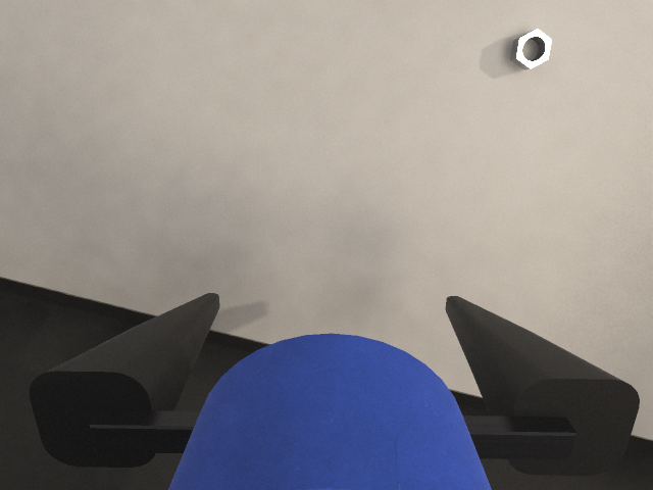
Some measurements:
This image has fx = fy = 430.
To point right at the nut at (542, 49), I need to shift 8.4 cm to the right and 9.3 cm up.
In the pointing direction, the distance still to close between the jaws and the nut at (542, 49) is 4.1 cm.
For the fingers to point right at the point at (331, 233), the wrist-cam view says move up.
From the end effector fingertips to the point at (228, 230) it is 6.9 cm.
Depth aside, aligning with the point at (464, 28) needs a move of 5.3 cm to the right and 10.1 cm up.
